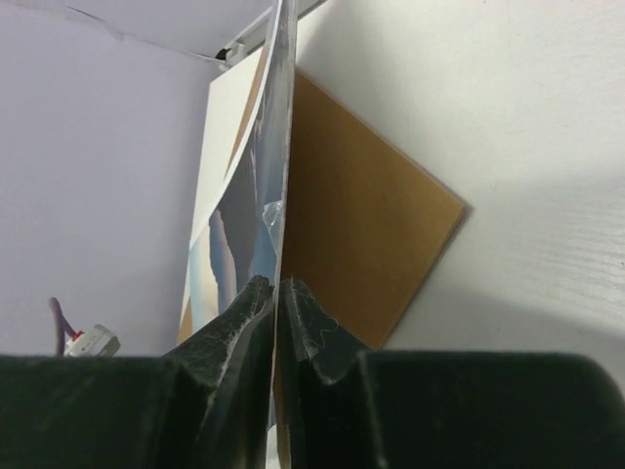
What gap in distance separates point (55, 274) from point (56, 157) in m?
0.16

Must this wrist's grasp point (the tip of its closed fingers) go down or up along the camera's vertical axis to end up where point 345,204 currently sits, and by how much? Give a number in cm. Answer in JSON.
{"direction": "up", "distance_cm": 3.6}

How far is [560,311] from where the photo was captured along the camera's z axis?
0.15 metres

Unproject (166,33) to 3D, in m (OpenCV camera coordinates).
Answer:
(-0.194, -0.266, 0.546)

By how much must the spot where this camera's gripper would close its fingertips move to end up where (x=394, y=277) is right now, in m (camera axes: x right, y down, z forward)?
(0.054, 0.004, 0.070)

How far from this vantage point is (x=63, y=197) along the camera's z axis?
1.790ft

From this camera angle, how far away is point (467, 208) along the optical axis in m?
0.19

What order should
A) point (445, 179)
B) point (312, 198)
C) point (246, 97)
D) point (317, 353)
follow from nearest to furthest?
point (317, 353) < point (445, 179) < point (312, 198) < point (246, 97)

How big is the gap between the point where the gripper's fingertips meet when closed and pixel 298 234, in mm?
157

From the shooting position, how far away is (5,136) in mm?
505

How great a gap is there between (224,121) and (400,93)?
1.044 feet

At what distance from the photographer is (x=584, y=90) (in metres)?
0.15

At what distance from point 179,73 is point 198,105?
0.166 feet

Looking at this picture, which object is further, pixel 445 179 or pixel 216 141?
pixel 216 141

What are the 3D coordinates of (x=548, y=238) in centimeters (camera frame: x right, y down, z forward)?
(8.3, 0.2, 15.5)

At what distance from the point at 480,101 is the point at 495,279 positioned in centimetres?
7.7

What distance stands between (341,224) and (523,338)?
0.420 ft

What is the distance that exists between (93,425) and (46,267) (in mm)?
619

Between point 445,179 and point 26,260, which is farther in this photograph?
point 26,260

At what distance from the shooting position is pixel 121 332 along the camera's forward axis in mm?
601

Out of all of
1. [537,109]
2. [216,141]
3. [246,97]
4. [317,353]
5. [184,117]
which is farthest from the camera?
[184,117]

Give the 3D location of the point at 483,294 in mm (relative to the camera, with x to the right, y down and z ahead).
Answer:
(69, 24, 175)

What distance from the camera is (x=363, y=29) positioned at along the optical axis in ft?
0.88

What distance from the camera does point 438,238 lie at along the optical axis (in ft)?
0.64

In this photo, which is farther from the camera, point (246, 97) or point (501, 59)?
point (246, 97)

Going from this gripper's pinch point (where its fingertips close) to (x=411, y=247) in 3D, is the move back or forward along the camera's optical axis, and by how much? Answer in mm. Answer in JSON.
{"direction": "forward", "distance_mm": 60}

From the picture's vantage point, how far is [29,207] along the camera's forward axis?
0.53 m
